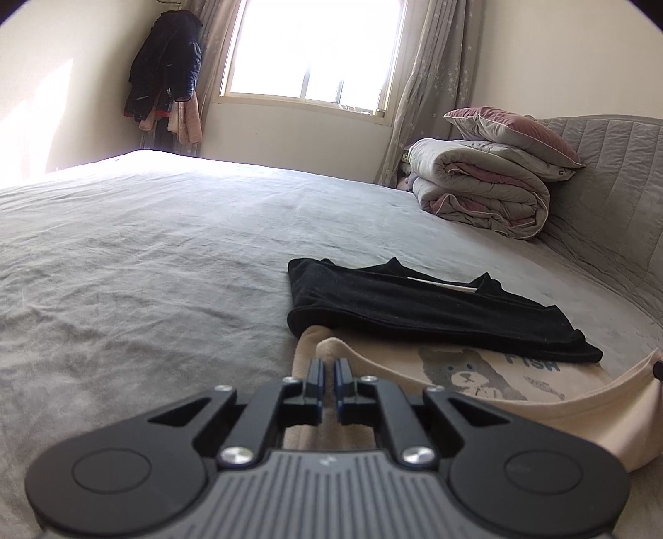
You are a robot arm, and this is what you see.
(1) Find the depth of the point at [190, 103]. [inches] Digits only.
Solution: 74.8
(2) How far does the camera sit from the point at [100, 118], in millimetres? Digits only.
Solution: 1464
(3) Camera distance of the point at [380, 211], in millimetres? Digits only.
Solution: 843
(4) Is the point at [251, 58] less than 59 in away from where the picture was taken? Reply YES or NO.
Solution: NO
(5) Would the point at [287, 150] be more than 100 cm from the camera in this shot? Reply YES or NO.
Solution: YES
